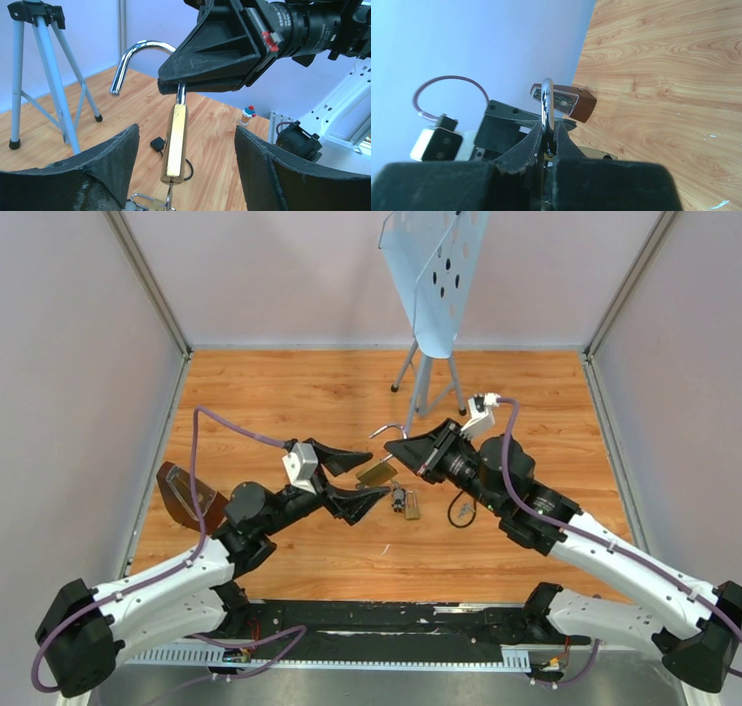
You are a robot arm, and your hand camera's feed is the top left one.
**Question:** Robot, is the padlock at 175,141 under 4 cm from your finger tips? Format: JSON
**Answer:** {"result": true}

